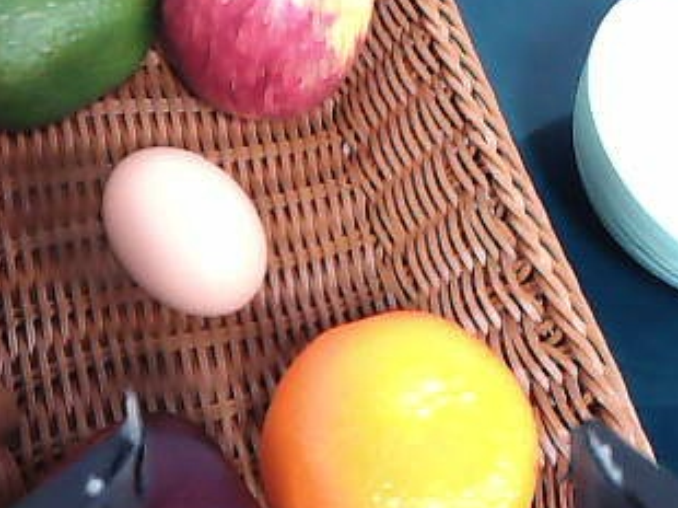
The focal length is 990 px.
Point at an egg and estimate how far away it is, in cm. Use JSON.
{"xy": [182, 226], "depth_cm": 29.2}
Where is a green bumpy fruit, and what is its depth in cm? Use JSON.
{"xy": [42, 25], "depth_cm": 30.1}
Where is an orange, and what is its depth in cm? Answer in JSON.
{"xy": [401, 456], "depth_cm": 25.7}
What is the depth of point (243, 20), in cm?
31.0
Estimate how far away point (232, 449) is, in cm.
30.7
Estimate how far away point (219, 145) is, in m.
0.357
